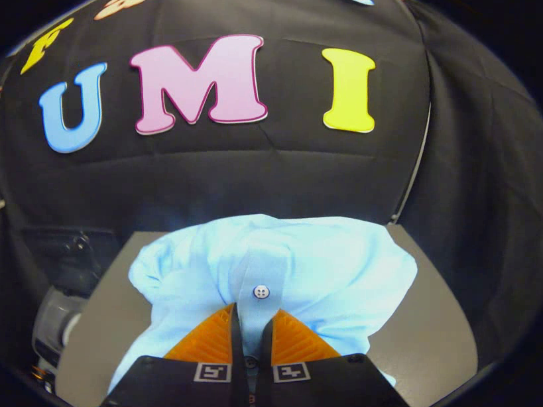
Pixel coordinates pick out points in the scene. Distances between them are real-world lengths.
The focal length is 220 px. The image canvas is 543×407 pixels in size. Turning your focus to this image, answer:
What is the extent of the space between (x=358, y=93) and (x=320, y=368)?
658 millimetres

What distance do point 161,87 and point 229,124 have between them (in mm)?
230

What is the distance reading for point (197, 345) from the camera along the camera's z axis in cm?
7.8

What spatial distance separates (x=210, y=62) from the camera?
16.92 inches

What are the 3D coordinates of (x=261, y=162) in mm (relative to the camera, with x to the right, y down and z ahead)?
(-26, -132, 590)

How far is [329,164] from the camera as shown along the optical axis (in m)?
0.611

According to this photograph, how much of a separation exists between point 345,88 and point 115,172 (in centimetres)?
73.0

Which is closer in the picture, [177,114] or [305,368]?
[305,368]

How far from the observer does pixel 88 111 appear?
42.0 cm

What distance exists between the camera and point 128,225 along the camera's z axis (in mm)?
640

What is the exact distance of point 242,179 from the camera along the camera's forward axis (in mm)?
612

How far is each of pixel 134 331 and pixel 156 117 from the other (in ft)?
1.867

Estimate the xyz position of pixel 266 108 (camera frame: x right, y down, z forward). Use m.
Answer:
(-0.008, -0.284, 0.514)

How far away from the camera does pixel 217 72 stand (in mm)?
448

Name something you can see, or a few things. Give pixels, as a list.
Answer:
- grey tabletop [428, 348]
- light blue buttoned shirt [302, 262]
- white button [260, 292]

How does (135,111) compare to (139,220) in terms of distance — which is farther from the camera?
(139,220)

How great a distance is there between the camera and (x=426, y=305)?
0.146 meters

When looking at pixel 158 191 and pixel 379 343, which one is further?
pixel 158 191
